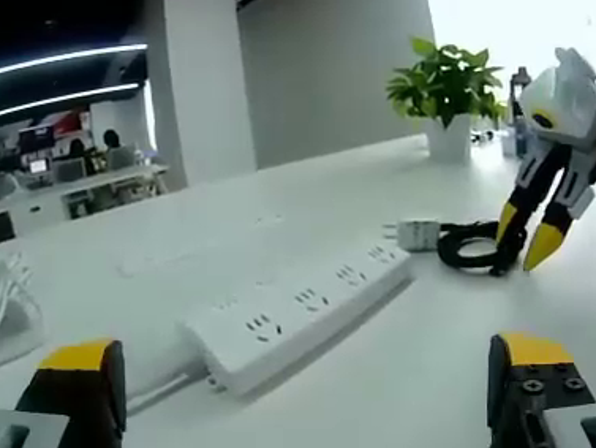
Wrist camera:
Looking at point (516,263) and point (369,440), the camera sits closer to point (369,440).
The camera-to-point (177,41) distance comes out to 254.0 centimetres.
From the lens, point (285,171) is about 104.8 centimetres away.
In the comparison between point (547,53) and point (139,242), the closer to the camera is point (139,242).
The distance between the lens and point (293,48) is 303.8 centimetres.
